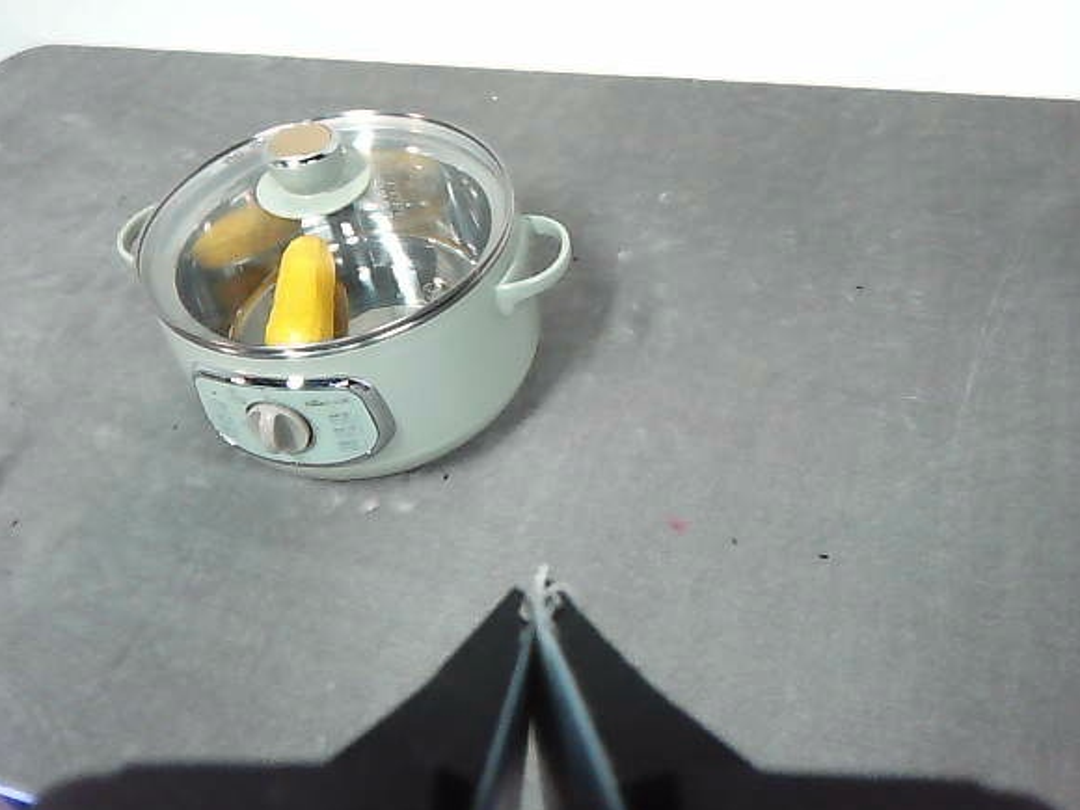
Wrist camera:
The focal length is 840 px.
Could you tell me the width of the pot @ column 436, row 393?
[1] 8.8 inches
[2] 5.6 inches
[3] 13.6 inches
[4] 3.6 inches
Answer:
[1] 8.8 inches
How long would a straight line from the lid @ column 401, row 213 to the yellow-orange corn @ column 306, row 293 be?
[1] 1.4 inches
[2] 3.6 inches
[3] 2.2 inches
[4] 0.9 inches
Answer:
[2] 3.6 inches
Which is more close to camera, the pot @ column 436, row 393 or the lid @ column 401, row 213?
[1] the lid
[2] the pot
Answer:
[2] the pot
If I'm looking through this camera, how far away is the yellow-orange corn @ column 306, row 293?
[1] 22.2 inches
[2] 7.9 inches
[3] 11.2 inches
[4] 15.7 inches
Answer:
[1] 22.2 inches
